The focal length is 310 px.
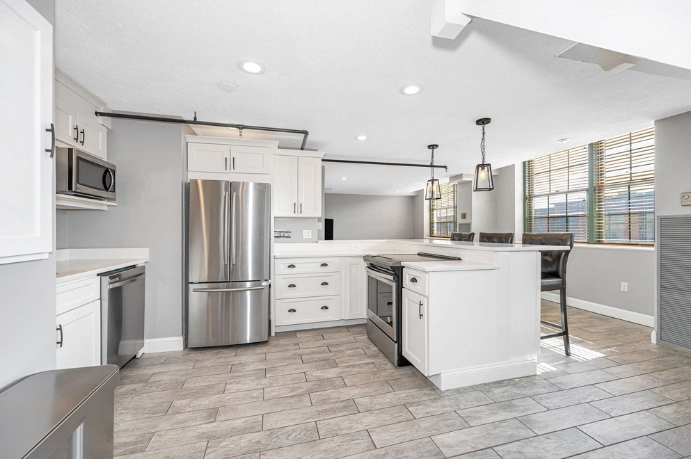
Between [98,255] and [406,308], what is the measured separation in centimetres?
295

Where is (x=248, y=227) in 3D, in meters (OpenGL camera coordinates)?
(-1.02, 0.03, -3.25)

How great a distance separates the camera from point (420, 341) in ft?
7.94

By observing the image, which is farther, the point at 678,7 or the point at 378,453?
the point at 378,453

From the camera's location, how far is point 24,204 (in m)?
0.90

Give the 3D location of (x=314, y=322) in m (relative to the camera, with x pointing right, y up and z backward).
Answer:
(-0.38, -1.14, -3.80)

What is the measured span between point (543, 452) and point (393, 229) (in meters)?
9.54

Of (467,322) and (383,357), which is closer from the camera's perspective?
(467,322)

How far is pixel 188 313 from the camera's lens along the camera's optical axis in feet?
10.4

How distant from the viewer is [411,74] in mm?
2252

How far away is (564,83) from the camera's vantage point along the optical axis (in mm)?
2421

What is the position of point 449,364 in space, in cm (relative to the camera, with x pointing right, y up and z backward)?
(79, -103, -238)

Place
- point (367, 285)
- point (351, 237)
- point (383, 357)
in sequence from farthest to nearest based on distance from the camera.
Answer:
point (351, 237), point (367, 285), point (383, 357)

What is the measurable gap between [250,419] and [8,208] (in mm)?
1736

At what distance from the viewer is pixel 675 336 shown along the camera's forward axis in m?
3.13

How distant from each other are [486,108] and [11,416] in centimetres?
341

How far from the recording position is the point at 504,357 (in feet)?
8.31

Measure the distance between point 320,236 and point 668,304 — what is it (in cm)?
430

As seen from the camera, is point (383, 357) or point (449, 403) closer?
point (449, 403)

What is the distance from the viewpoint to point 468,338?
244 cm

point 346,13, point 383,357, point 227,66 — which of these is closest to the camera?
point 346,13

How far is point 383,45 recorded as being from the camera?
1.91 metres

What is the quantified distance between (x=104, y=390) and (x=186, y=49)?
192 cm
